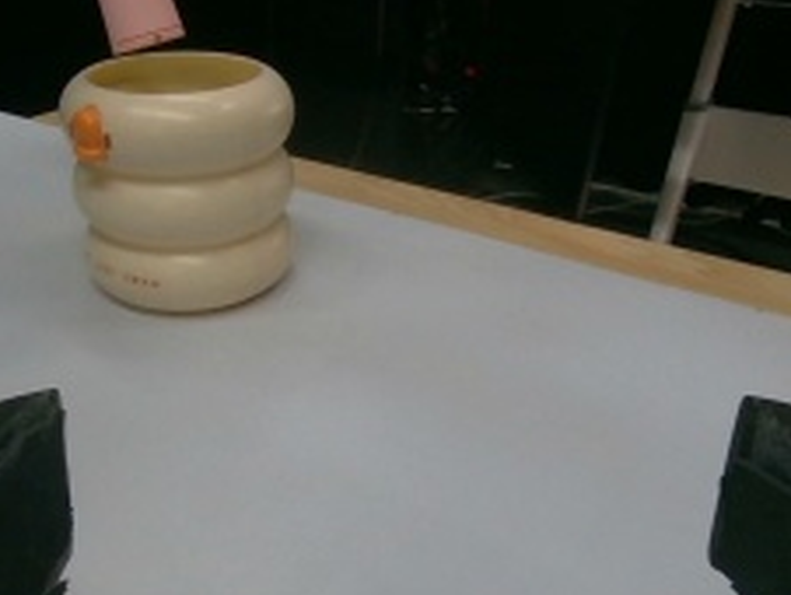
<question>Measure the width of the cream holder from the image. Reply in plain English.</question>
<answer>Just about 0.096 meters.</answer>
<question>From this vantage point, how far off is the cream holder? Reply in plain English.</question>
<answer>Estimated at 0.302 meters.</answer>
